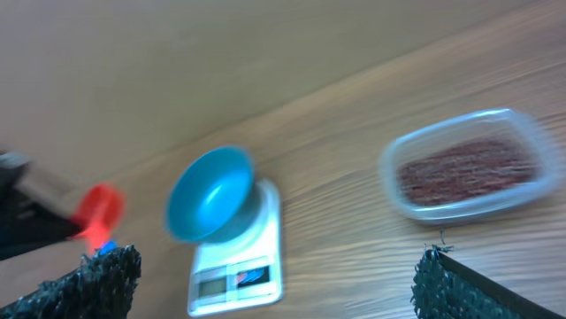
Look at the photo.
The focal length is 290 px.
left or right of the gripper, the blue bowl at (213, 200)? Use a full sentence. Compared with the jaws, the blue bowl at (213, 200) is off to the left.
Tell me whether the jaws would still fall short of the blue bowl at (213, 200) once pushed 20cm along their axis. Yes
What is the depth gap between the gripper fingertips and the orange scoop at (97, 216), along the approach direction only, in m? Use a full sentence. The remaining forward travel before the fingers are even with the orange scoop at (97, 216) is 0.193m.
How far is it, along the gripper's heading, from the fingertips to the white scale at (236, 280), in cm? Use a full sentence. In the pointing direction, the distance still to close between the jaws and the white scale at (236, 280) is 24.0cm.
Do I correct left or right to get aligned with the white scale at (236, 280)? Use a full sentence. The white scale at (236, 280) is positioned to the gripper's left.
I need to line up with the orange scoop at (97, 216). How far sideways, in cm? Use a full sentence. To line the gripper up with the orange scoop at (97, 216), it needs to move 20.9cm to the left.
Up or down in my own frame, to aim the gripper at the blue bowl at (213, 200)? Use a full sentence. To aim directly at the blue bowl at (213, 200), the end effector must shift, in its own frame, down.
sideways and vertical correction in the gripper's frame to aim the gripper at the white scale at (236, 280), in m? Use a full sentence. The in-plane displacement from the gripper axis to the white scale at (236, 280) amounts to 0.067m to the left and 0.271m down.
